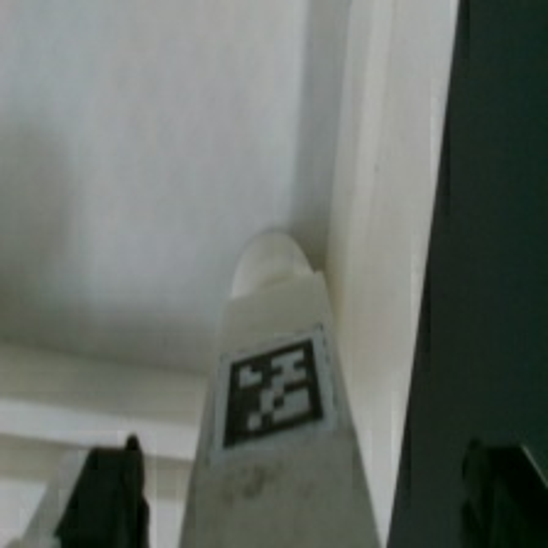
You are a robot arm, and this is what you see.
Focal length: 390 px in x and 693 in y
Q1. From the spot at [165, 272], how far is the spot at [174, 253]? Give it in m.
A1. 0.005

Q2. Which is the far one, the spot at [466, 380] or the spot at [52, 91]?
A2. spot at [466, 380]

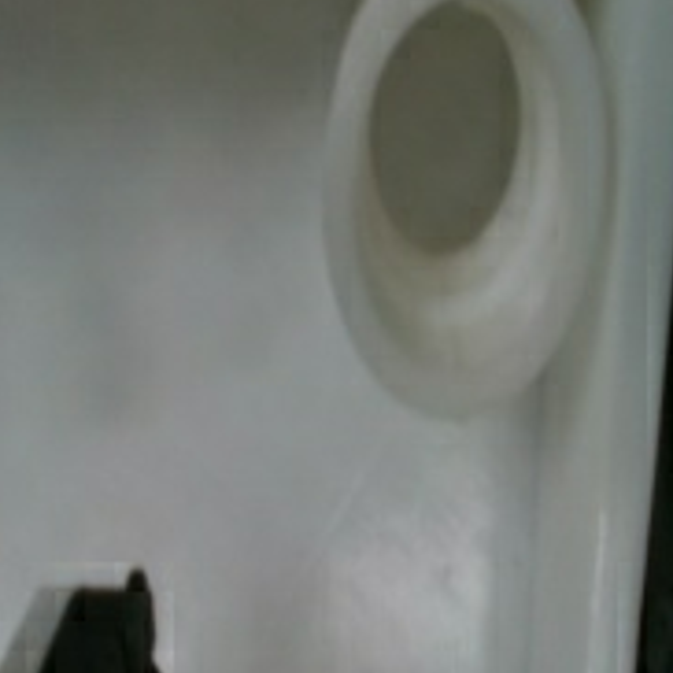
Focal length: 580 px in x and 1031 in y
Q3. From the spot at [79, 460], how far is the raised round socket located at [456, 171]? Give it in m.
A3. 0.077

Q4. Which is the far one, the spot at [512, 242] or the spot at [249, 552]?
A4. spot at [249, 552]

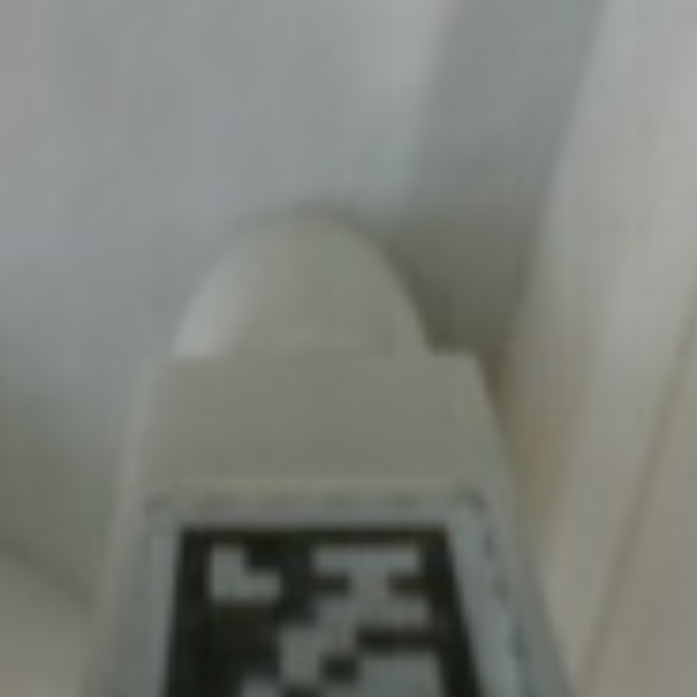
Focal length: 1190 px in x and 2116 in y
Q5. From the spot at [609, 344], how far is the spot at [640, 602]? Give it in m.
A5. 0.015

